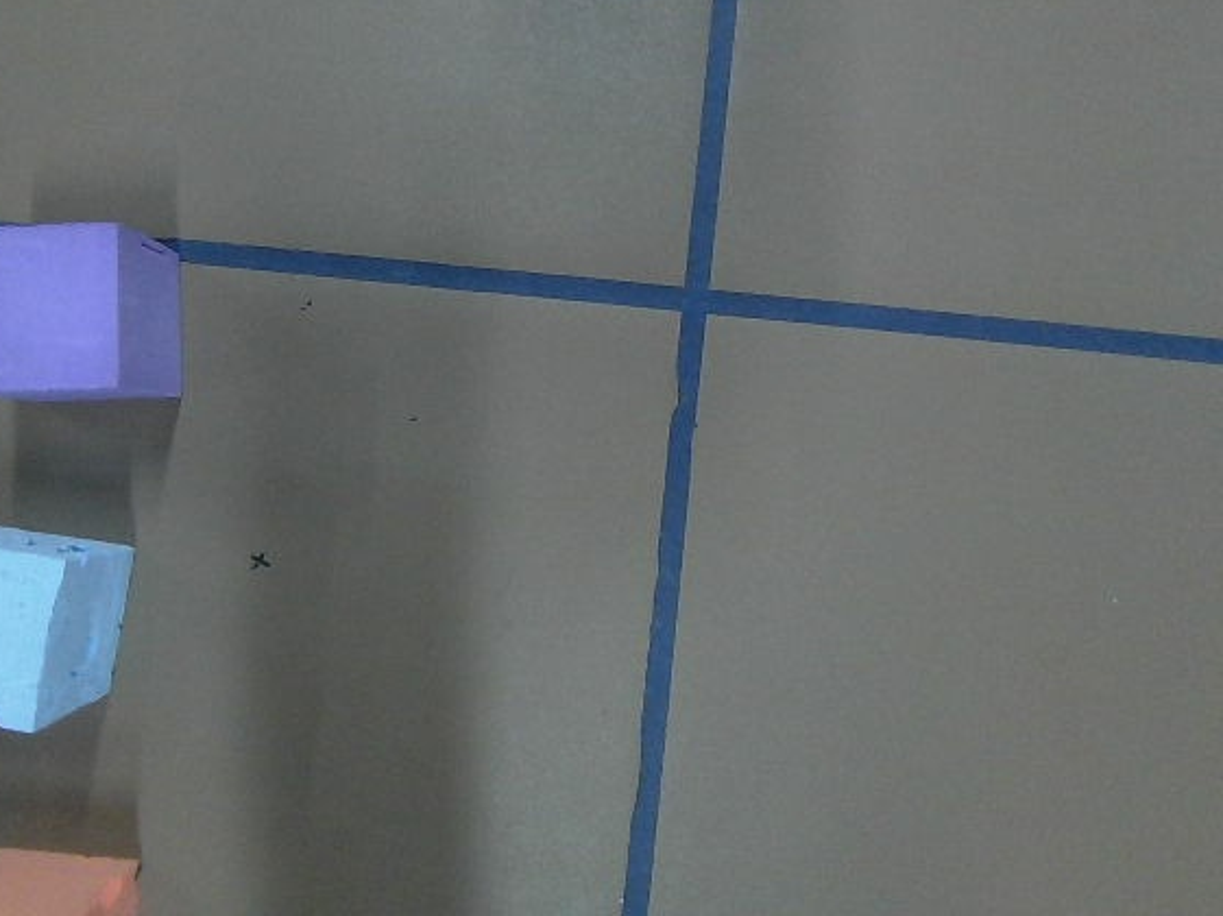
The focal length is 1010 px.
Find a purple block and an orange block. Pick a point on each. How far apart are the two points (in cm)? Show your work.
Purple block: at (68, 310), depth ≈ 35.6 cm
Orange block: at (9, 882), depth ≈ 37.5 cm
Gap across the image ≈ 21.4 cm
Depth gap = 37.5 − 35.6 = 1.9 cm
Distance = √(gap across the image² + depth gap²) = √(21.4² + 1.9²) = 21.5 cm
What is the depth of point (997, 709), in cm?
39.7
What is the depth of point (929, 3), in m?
0.414
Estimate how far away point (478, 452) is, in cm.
40.8
